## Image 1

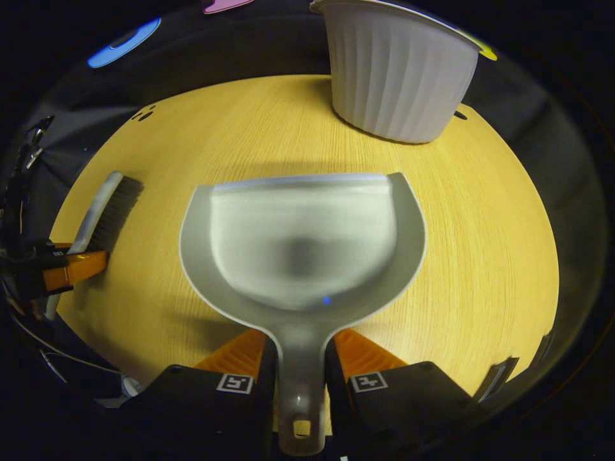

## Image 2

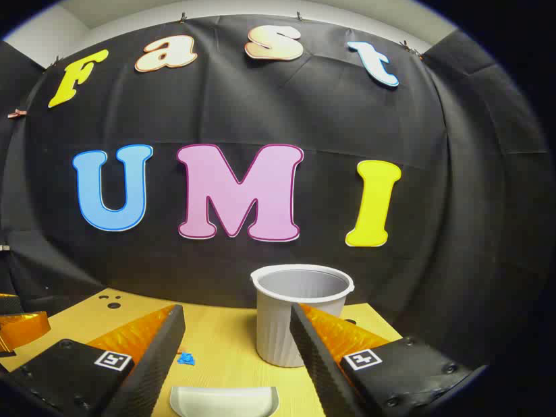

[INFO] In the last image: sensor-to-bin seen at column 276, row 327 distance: 37.0 centimetres.
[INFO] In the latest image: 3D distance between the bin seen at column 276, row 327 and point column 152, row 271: 48.2 centimetres.
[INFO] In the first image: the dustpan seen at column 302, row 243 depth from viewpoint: 16.2 centimetres.
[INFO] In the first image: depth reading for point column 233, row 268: 15.6 centimetres.
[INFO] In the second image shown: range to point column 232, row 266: 62.9 centimetres.
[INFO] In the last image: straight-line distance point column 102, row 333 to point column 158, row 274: 31.1 centimetres.
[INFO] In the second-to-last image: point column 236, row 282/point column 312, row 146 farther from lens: Point column 312, row 146.
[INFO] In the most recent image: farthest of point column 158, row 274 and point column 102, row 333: Point column 158, row 274.
